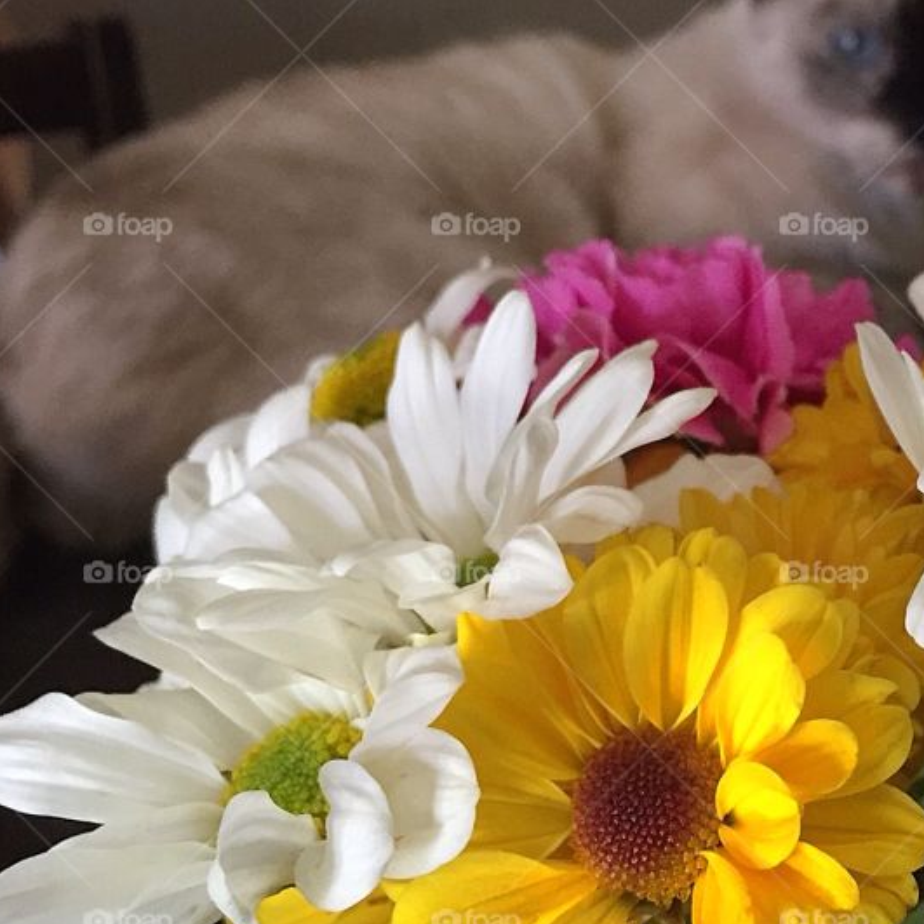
> Which of the pink carnation located at (703, 328) and the point at (317, 514) is at the front, depth-wise?
the point at (317, 514)
> Estimate how far from the lens the yellow daisy located at (670, 818) is. Measure in millimeters.
254 millimeters
> Compute the norm of the vector from the pink carnation located at (703, 328) to the white daisy located at (458, 472). Measure in millimeters.
59 millimeters
> need distance the white petal located at (432, 439) to the yellow daisy located at (670, 818)
Measure in millimeters.
57 millimeters
> What depth does the camera see the point at (451, 910) at (millimeters)?
250 millimeters
> what depth is the white daisy located at (458, 472) at
Measure in millimeters.
273 millimeters
> For this image, determine the depth of the white petal located at (432, 439). Measure in millimeters.
275 millimeters
> Measure the point at (451, 910) to the point at (672, 766), straight line. Measure in millimeters.
29 millimeters
